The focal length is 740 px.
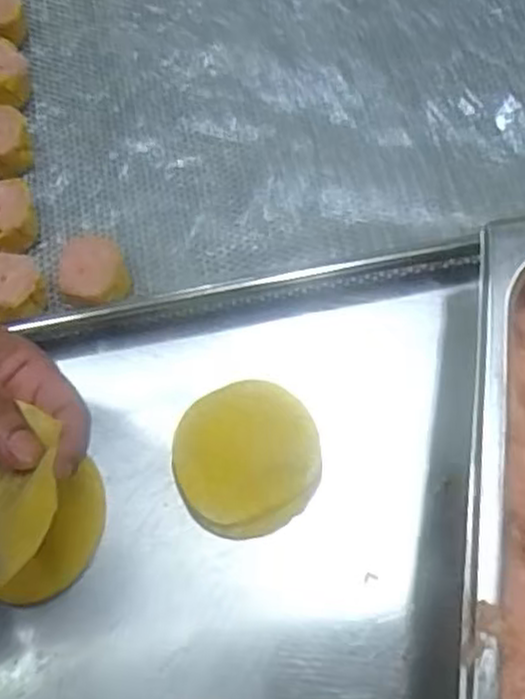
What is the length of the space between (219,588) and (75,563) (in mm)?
79

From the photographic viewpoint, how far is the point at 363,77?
0.474m

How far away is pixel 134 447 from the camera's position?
417 mm

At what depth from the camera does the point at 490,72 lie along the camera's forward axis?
0.487 metres

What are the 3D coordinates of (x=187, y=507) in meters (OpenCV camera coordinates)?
(-0.041, 0.085, 0.408)

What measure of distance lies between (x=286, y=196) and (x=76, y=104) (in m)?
0.156

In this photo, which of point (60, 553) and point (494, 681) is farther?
point (60, 553)

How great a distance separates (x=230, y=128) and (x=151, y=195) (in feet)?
0.227

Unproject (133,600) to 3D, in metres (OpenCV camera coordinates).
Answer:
(-0.069, 0.132, 0.400)

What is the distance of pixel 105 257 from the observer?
0.411 meters

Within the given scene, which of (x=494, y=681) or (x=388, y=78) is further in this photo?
(x=388, y=78)

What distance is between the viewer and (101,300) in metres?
0.403

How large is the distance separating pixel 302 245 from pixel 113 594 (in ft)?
0.726

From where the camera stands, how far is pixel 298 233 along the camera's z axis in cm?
44.2

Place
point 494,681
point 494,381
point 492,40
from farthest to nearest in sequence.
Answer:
point 492,40 > point 494,381 > point 494,681

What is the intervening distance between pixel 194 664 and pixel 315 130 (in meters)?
0.317

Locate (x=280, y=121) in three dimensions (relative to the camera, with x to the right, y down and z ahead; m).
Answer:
(0.012, -0.148, 0.470)

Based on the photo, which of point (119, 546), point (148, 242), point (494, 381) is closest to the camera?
point (494, 381)

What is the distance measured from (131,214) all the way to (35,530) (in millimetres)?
228

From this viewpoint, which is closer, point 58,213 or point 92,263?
point 92,263

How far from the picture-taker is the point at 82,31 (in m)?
0.489

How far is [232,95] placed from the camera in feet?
1.556

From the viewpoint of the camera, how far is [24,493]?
11.21 inches
